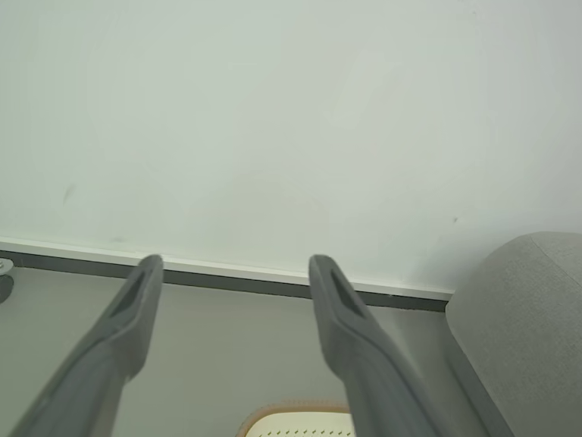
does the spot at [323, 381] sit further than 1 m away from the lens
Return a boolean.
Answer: False
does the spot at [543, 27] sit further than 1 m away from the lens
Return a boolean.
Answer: False
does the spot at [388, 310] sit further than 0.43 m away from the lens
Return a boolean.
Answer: True
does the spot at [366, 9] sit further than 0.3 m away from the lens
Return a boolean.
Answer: True
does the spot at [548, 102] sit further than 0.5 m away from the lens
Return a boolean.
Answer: True
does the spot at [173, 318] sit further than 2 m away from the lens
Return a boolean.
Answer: False
